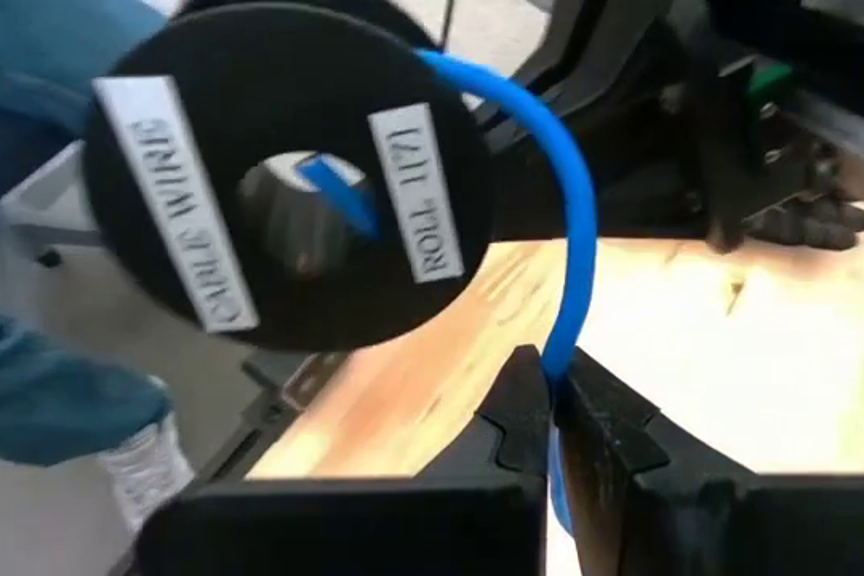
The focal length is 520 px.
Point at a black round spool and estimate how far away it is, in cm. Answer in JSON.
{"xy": [285, 71], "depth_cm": 7.3}
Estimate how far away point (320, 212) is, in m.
0.095
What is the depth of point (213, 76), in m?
0.071
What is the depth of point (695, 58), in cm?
8.9
